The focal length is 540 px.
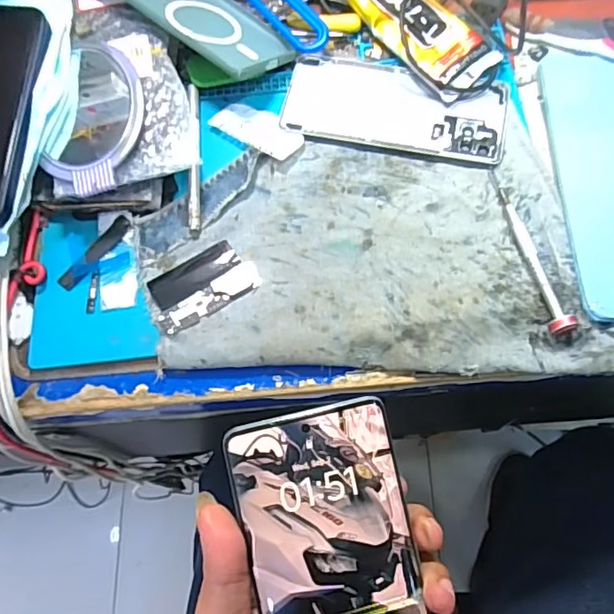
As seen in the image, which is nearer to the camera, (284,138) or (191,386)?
(191,386)

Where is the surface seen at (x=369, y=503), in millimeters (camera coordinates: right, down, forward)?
(28, 89, 245)

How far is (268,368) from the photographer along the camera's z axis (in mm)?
347

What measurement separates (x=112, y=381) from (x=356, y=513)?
0.187m

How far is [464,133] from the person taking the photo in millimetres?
380

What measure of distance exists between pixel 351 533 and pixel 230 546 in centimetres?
5.3

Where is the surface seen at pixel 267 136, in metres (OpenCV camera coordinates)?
(-0.028, -0.123, 0.395)

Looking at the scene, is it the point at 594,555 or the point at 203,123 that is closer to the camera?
the point at 203,123

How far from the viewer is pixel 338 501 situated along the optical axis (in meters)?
0.244

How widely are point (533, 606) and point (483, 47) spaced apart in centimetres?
47.8

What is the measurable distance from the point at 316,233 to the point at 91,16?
0.770 feet

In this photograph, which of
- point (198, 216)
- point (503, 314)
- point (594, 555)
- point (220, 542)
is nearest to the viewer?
point (220, 542)

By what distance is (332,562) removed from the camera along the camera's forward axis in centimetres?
24.3

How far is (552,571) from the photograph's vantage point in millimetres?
500

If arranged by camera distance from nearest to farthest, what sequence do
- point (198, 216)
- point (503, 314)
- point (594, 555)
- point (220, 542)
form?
1. point (220, 542)
2. point (503, 314)
3. point (198, 216)
4. point (594, 555)

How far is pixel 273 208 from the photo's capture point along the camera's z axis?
0.379 metres

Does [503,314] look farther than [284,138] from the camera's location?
No

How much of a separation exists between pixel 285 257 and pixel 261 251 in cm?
1.7

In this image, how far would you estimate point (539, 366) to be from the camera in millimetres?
324

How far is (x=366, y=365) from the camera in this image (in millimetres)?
338

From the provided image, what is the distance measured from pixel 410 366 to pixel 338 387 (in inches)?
1.84

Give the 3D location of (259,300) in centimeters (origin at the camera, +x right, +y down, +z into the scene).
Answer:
(-3.0, -0.4, 35.4)

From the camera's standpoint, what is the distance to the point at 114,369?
355mm
